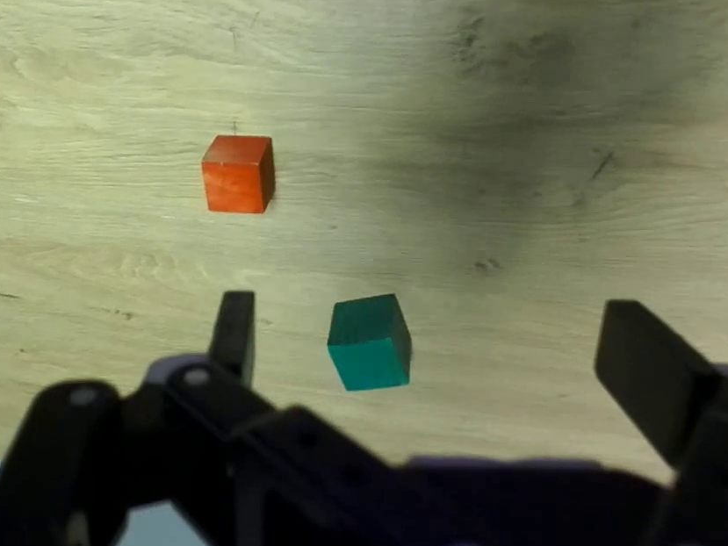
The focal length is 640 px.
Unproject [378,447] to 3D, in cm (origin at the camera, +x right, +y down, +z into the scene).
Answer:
(1.3, 16.6, 62.3)

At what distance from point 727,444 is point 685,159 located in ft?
1.204

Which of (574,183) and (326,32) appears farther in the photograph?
(574,183)

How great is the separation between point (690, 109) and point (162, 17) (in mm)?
322

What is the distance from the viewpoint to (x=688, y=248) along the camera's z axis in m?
0.461

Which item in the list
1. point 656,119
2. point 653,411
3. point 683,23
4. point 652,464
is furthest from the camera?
point 652,464

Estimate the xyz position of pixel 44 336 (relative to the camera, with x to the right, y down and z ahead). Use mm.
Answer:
(-297, 60, 573)

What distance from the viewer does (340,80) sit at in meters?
0.404

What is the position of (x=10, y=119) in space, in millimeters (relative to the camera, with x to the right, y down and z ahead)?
(-253, -110, 436)

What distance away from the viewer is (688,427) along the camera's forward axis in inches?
5.28

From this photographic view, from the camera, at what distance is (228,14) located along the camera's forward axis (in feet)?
1.256

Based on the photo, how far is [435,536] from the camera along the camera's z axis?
74 millimetres

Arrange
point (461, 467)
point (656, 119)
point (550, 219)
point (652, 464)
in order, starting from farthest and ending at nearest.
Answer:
point (652, 464), point (550, 219), point (656, 119), point (461, 467)

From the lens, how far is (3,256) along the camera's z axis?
0.516m

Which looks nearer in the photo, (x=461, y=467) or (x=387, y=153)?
(x=461, y=467)

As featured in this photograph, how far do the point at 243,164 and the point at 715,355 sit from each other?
1.243 feet

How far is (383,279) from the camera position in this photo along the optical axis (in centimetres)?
49.9

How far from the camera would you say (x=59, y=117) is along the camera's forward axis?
43.2cm

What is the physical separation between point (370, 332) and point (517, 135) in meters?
0.170

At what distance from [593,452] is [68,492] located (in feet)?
1.903

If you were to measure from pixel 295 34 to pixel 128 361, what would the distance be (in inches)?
13.69

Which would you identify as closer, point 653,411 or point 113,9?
point 653,411

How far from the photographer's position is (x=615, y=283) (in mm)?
484
